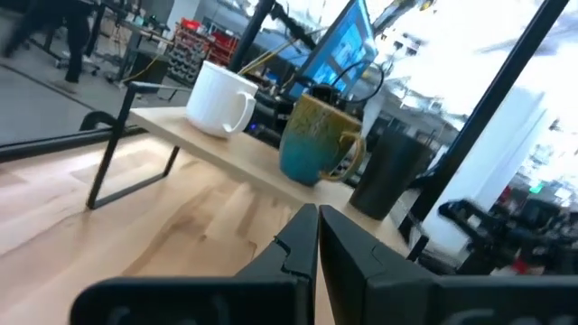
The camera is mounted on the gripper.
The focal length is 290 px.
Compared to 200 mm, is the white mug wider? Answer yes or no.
no
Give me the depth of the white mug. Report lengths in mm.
406
